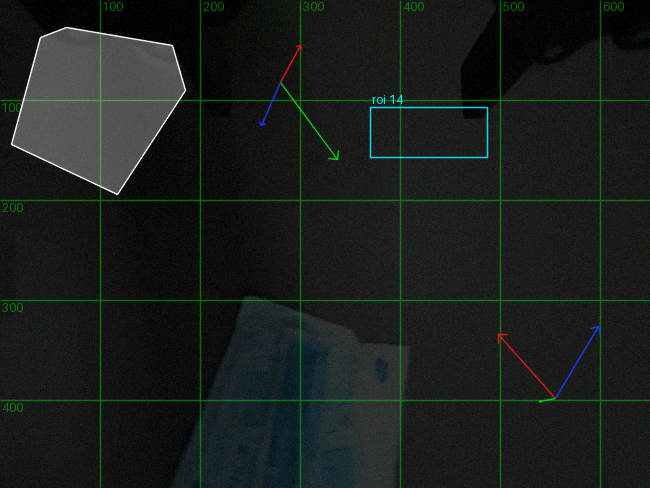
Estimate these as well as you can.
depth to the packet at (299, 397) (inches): 17.0
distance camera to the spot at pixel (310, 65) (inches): 23.6
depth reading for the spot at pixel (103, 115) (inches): 23.5
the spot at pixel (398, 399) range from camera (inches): 17.3
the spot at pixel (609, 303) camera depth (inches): 18.1
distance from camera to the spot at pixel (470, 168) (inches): 20.8
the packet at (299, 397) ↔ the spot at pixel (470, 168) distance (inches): 14.3
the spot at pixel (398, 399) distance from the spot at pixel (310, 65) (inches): 19.0
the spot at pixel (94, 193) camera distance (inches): 21.8
